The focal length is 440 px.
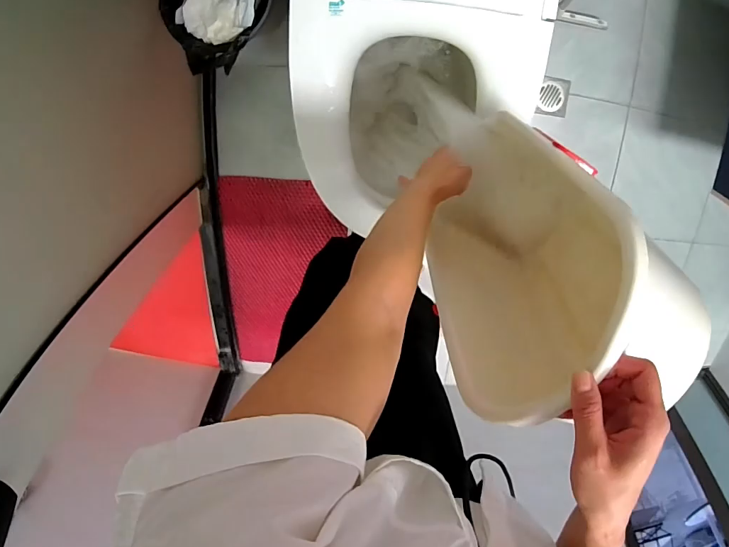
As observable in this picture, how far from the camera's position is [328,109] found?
0.664m

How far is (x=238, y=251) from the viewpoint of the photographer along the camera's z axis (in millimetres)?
1267

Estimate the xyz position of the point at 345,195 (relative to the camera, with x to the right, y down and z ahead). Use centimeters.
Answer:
(-3.2, -12.9, 72.4)

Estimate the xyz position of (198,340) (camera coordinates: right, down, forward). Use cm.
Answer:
(-53.9, 21.8, 134.4)

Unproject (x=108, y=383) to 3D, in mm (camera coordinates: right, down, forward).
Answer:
(-493, 214, 718)

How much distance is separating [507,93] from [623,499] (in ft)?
2.006

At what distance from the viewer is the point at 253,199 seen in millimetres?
1181

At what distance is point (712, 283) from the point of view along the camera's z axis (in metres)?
1.251

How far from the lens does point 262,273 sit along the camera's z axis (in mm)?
1311

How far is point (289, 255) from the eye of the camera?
1.292 metres

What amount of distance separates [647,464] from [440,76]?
0.695 metres

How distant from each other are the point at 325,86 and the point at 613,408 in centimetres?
59.2

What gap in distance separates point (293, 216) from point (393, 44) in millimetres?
633

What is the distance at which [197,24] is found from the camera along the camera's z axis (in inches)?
28.50

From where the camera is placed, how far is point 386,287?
1.126 ft

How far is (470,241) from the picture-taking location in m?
0.611

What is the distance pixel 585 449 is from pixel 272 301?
121.2cm
